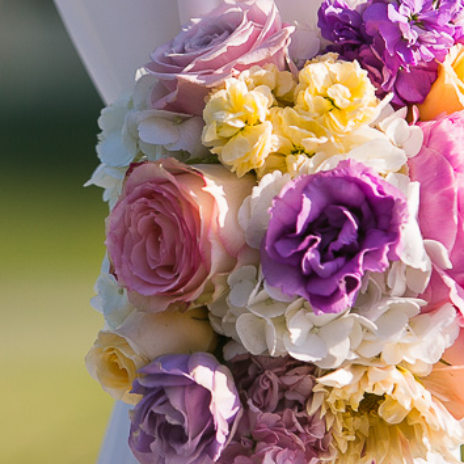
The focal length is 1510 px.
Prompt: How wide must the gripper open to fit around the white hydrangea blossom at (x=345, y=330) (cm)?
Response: 11 centimetres

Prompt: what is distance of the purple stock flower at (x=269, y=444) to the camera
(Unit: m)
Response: 0.70 metres

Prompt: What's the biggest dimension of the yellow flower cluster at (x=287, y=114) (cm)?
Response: 8 centimetres

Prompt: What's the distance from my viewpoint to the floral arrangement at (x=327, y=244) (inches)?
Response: 27 inches

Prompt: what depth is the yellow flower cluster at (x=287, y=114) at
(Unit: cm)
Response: 70 centimetres

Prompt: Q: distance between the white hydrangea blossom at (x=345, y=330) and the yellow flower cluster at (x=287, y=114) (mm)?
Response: 104 millimetres

